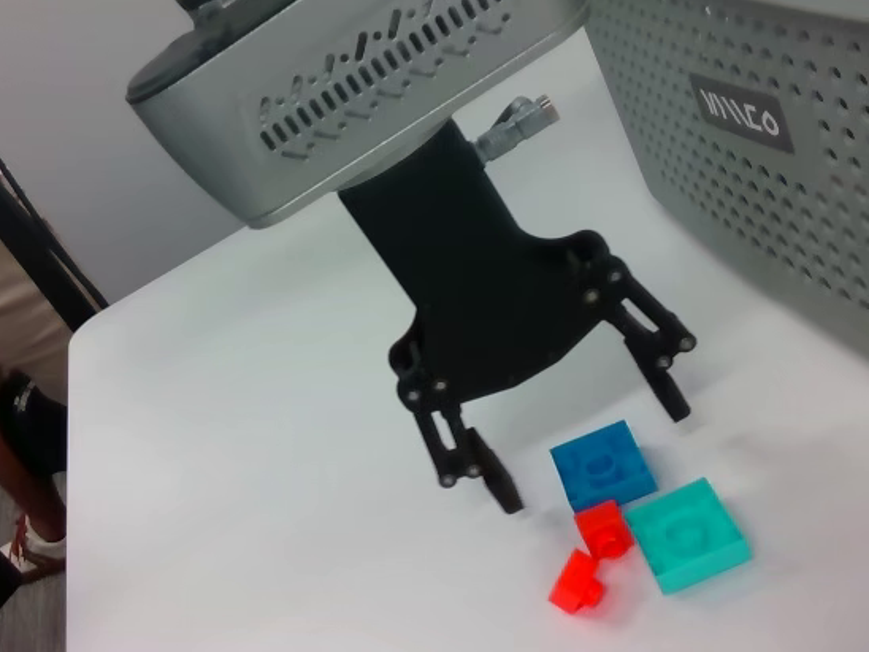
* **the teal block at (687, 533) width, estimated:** 3.1 cm
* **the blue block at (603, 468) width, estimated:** 3.1 cm
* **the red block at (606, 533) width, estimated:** 1.5 cm
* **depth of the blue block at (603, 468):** 36.5 cm
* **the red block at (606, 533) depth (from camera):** 33.8 cm
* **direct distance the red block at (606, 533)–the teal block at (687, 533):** 2.7 cm
